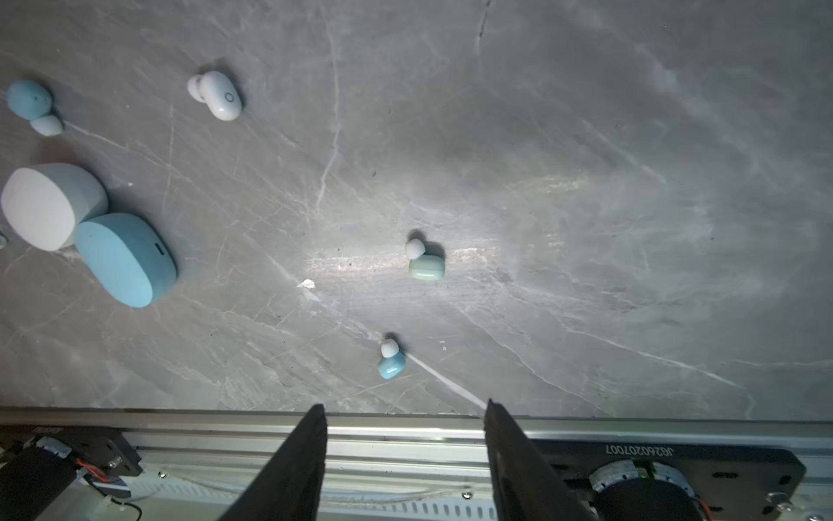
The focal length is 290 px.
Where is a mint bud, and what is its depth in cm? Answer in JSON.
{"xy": [425, 264], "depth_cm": 17.0}
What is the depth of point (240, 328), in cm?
23.1
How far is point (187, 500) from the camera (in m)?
0.370
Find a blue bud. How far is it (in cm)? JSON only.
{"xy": [391, 363], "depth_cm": 20.6}
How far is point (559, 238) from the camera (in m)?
0.164
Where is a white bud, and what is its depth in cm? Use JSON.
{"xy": [218, 97], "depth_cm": 14.6}
